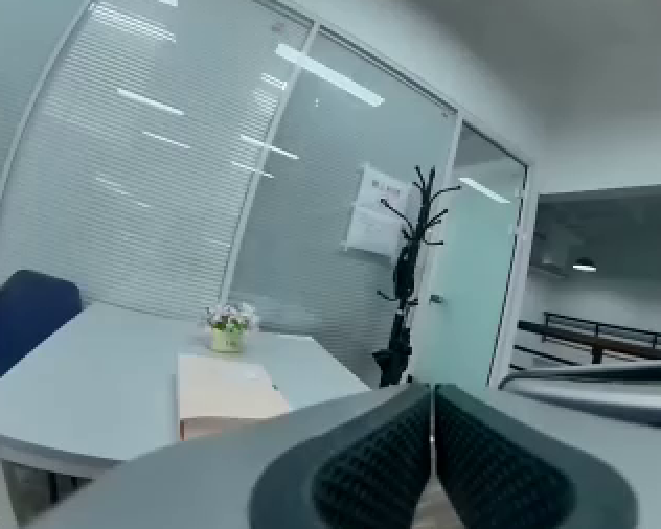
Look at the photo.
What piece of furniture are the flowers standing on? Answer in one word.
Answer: Table
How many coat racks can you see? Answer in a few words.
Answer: Just one coat rack.
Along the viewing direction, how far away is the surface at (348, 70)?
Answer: 1.55 m
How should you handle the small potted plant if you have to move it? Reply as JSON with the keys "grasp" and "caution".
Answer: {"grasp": "hold the pot around its sides and keep it upright", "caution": "avoid squeezing or pulling the flowers"}
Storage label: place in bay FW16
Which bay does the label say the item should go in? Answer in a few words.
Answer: Bay FW16
